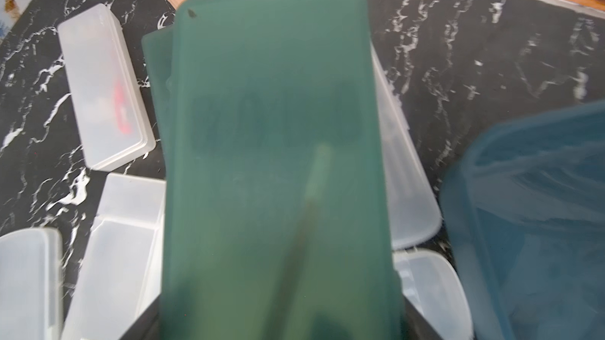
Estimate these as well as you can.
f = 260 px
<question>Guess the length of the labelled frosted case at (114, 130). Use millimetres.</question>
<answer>Approx. 191 mm</answer>
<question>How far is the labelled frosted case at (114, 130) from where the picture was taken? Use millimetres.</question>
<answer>Approx. 276 mm</answer>
